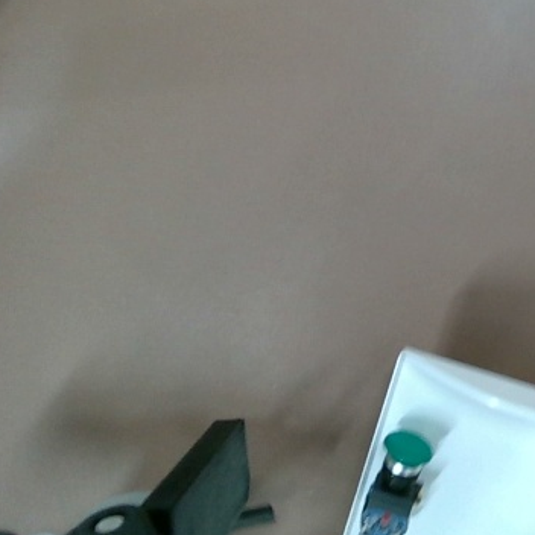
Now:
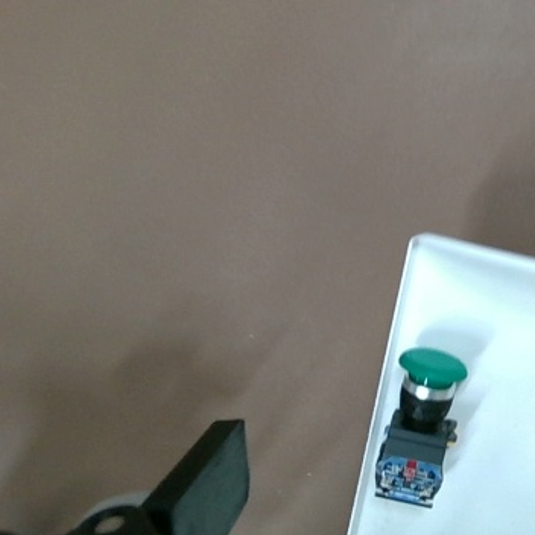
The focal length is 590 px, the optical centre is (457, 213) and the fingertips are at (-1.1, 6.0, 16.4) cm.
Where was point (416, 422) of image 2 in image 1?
[392, 489]
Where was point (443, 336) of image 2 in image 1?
[418, 422]
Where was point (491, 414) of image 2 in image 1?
[448, 481]
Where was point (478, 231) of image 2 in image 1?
[454, 325]
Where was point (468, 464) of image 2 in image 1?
[428, 514]
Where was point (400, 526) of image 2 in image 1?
out of view
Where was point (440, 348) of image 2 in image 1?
[415, 431]
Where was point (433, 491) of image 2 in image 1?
[401, 534]
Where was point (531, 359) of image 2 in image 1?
[480, 442]
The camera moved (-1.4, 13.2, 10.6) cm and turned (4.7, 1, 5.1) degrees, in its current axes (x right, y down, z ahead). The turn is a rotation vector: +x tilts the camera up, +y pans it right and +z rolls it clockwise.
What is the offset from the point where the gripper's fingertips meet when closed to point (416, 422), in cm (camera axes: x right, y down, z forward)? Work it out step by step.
Match in image 1: (392, 489)
Lens distortion: small
Without the rotation = (392, 489) rotated by (-4.7, -1, -5.1) degrees = (407, 556)
Shift in y = 556 - 422 = 134 px
Pixels from centre = 556 - 213 = 343 px
Depth = (focal length · move down - pixels from centre · move ahead) / shift = (590 · 13.2 - 343 · 10.6) / 134 = (7788 - 3635.8) / 134 = 4152.2 / 134 = 31.0 cm
Right of the camera = (x - centre x) · depth / focal length = (416 - 457) · 31.0 / 590 = -2.2 cm
Down from the camera = (y - centre y) · depth / focal length = (422 - 213) · 31.0 / 590 = 11.0 cm
Offset = (right, down, depth) - fingertips = (-2.2, 11.0, 31.0) - (-1.1, 6.0, 16.4) = (-1.1, 5.0, 14.6) cm
Would the fingertips close on that exact spot? no
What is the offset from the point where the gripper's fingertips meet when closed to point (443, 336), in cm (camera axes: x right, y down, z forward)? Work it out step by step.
Match in image 1: (418, 422)
Lens distortion: small
Without the rotation = (418, 422) rotated by (-4.7, -1, -5.1) degrees = (428, 482)
Shift in y = 482 - 336 = 146 px
Pixels from centre = 482 - 213 = 269 px
Depth = (focal length · move down - pixels from centre · move ahead) / shift = (590 · 13.2 - 269 · 10.6) / 146 = (7788 - 2851.4) / 146 = 4936.6 / 146 = 33.8 cm
Right of the camera = (x - centre x) · depth / focal length = (443 - 457) · 33.8 / 590 = -0.8 cm
Down from the camera = (y - centre y) · depth / focal length = (336 - 213) · 33.8 / 590 = 7.0 cm
Offset = (right, down, depth) - fingertips = (-0.8, 7.0, 33.8) - (-1.1, 6.0, 16.4) = (0.3, 1.0, 17.4) cm
Would the fingertips close on that exact spot? no
